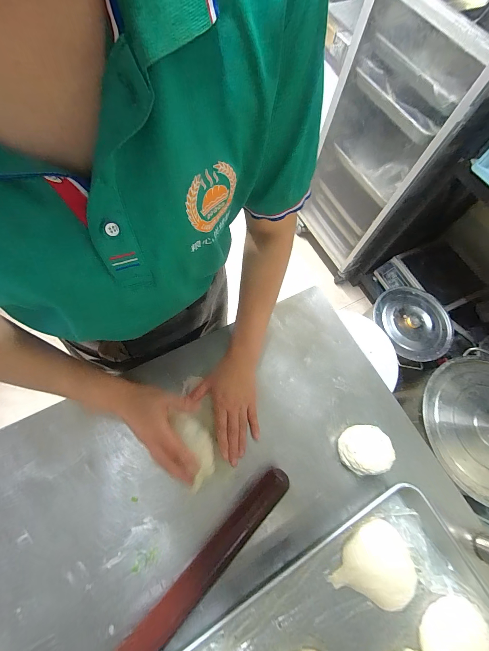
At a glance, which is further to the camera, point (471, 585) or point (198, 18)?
point (471, 585)

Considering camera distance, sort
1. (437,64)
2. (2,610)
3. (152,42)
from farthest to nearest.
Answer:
(437,64) > (2,610) > (152,42)

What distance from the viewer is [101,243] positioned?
0.201 meters

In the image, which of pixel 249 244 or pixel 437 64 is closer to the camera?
pixel 249 244

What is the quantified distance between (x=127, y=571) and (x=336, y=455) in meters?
0.356

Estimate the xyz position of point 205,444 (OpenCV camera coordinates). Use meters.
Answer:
(-0.059, 0.180, 0.406)

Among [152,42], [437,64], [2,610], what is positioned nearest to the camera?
[152,42]

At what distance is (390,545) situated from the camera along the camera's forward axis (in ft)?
1.307

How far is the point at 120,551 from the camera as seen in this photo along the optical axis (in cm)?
39.1

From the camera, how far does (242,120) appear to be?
0.630 feet

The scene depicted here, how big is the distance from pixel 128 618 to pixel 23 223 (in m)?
0.500

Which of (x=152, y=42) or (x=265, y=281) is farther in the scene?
(x=265, y=281)

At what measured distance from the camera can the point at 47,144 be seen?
16.2 cm

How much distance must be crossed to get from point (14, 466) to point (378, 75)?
55.52 inches

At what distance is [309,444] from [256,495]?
0.118 metres

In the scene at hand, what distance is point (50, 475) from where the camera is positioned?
16.48 inches

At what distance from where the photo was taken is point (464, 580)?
386 millimetres

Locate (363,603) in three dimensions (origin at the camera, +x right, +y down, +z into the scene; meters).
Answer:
(0.171, 0.401, 0.387)

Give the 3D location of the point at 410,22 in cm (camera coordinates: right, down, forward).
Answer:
(47.7, -87.0, 77.2)

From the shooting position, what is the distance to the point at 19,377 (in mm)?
341

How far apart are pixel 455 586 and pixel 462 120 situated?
1.048 metres

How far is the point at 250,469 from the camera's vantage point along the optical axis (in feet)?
1.456

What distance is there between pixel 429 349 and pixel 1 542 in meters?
1.282
